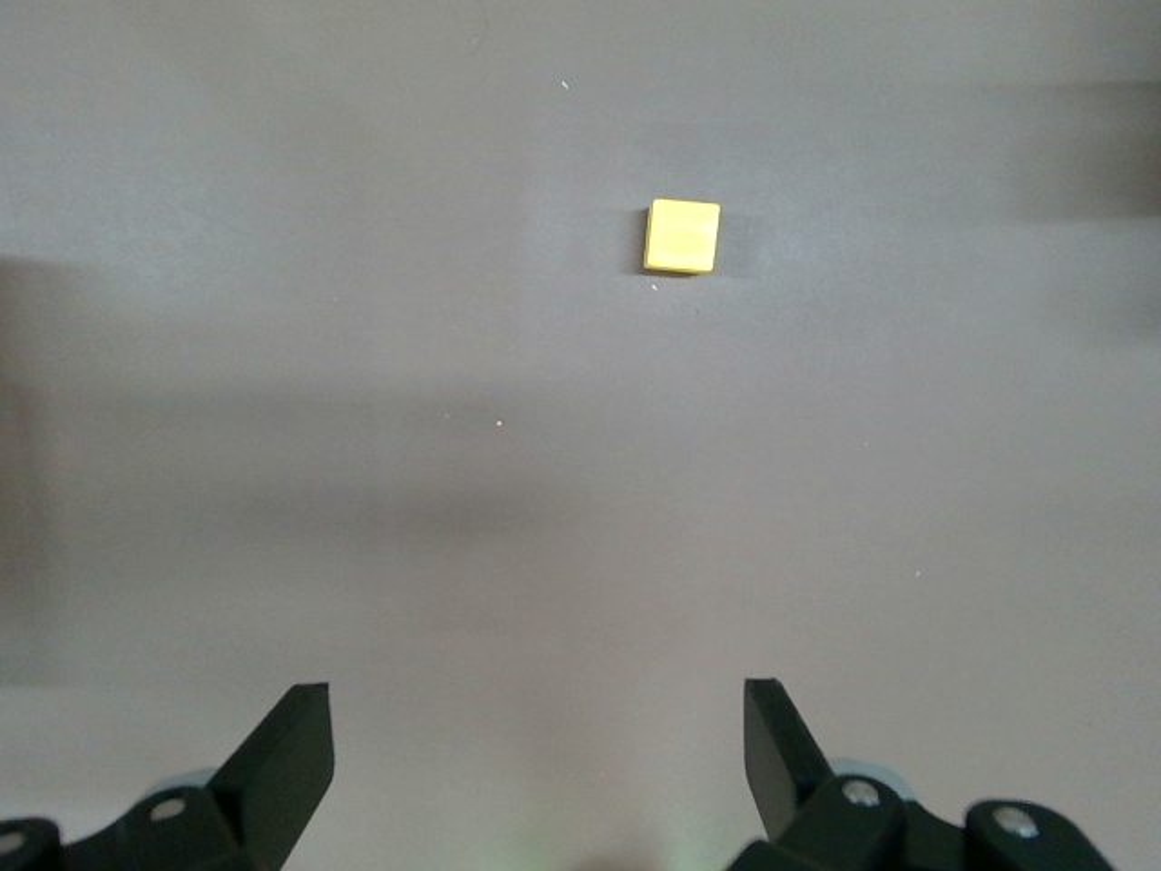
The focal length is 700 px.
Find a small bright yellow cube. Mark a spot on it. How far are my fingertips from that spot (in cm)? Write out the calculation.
Where the fingertips would meet: at (538, 694), depth ~ 16.4 cm
Small bright yellow cube: at (682, 227), depth ~ 51.6 cm
Ahead = object depth - fingertip depth = 51.6 - 16.4 = 35.2 cm
Right of the fingertips ~ 8.3 cm
Down from the fingertips ~ -21.5 cm
Straight-line distance = sqrt(ahead**2 + right**2 + down**2) = sqrt(35.2**2 + 8.3**2 + (-21.5)**2) = 42.1 cm
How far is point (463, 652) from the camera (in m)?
0.635
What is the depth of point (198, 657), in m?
0.644
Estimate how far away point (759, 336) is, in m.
0.577
